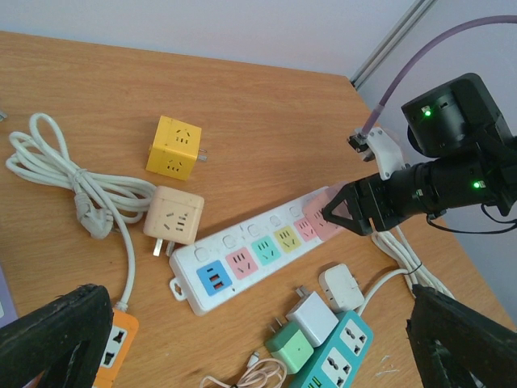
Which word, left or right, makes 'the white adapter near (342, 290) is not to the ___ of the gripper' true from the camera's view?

left

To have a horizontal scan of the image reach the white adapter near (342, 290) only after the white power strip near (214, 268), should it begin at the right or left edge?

left

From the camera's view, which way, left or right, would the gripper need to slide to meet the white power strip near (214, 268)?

left

